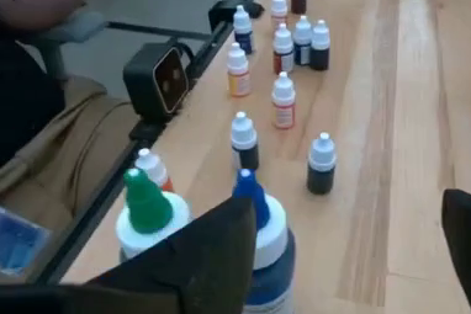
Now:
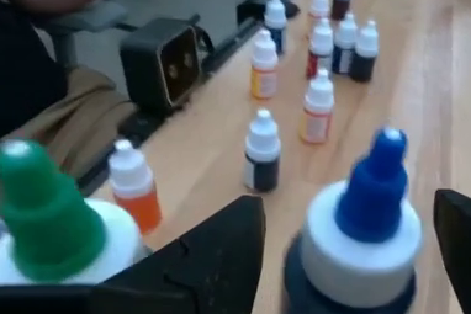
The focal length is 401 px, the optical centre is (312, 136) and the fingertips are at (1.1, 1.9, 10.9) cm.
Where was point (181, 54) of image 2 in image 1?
[171, 71]
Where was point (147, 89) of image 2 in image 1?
[148, 104]
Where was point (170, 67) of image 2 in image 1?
[164, 83]
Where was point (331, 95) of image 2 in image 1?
[292, 90]
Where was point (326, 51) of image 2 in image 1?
[287, 49]
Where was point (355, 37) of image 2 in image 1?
[310, 34]
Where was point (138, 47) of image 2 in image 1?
[136, 71]
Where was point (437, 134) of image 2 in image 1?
[382, 108]
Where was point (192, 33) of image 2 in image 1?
[176, 53]
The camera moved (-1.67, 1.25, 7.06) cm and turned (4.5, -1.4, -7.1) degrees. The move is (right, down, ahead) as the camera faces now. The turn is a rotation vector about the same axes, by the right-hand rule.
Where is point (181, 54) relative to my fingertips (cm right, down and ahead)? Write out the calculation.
Same point in image 1: (171, 71)
Lens distortion: small
With the camera's turn undone = (171, 71) rotated by (-4.5, 1.4, 7.1) degrees = (190, 87)
Shift in y = 87 - 54 = 33 px
Pixels from centre = 87 - 136 = -49 px
Depth = (focal length · move down - pixels from centre · move ahead) / shift = (401 · 1.25 - (-49) · 7.06) / 33 = (501.25 - (-345.94)) / 33 = 847.19 / 33 = 25.7 cm
Right of the camera = (x - centre x) · depth / focal length = (181 - 312) · 25.7 / 401 = -8.4 cm
Down from the camera = (y - centre y) · depth / focal length = (54 - 136) · 25.7 / 401 = -5.3 cm
From the fingertips = (right, down, depth) - fingertips = (-8.4, -5.3, 25.7) - (1.1, 1.9, 10.9) = (-9.5, -7.2, 14.8) cm
Would closing now pinch that exact spot? no
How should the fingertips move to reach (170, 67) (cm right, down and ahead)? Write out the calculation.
Same point in image 1: (164, 83)
Lens distortion: small
With the camera's turn undone = (164, 83) rotated by (-4.5, 1.4, 7.1) degrees = (182, 98)
Shift in y = 98 - 67 = 31 px
Pixels from centre = 98 - 136 = -38 px
Depth = (focal length · move down - pixels from centre · move ahead) / shift = (401 · 1.25 - (-38) · 7.06) / 31 = (501.25 - (-268.28)) / 31 = 769.53 / 31 = 24.8 cm
Right of the camera = (x - centre x) · depth / focal length = (170 - 312) · 24.8 / 401 = -8.8 cm
Down from the camera = (y - centre y) · depth / focal length = (67 - 136) · 24.8 / 401 = -4.3 cm
From the fingertips = (right, down, depth) - fingertips = (-8.8, -4.3, 24.8) - (1.1, 1.9, 10.9) = (-9.9, -6.2, 13.9) cm
Would closing now pinch that exact spot? no
